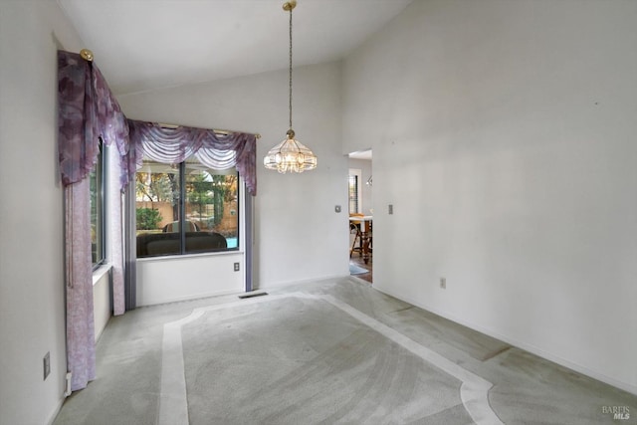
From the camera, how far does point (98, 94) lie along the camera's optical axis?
2105 mm

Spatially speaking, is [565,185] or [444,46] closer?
[565,185]

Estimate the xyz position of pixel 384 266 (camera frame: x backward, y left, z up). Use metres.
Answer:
(-4.36, -0.99, -0.80)

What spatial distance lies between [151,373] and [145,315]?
4.61 ft

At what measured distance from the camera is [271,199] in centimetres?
461

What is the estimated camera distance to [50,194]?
1.80 meters

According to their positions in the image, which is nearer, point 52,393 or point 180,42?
point 52,393

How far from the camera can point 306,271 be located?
4.95 meters

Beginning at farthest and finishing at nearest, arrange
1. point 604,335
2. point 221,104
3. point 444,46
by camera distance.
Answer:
1. point 221,104
2. point 444,46
3. point 604,335

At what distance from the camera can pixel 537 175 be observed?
256 cm

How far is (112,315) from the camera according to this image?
137 inches

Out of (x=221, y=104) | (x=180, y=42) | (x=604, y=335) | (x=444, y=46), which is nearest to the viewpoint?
(x=604, y=335)

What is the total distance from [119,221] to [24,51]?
7.59 ft

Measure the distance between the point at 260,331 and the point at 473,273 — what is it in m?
2.34

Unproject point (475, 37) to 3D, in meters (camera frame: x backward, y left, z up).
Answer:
(-3.02, -1.63, 1.82)

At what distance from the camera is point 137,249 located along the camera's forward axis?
3.84 meters

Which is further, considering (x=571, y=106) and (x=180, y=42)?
(x=180, y=42)

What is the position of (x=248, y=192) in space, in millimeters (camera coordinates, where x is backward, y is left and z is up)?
(-4320, 1040, 295)

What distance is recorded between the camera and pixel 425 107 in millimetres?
3619

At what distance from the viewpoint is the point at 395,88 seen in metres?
4.06

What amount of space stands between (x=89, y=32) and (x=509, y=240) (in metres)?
3.99

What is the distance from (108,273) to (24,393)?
217 centimetres

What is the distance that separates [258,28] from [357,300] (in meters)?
3.50
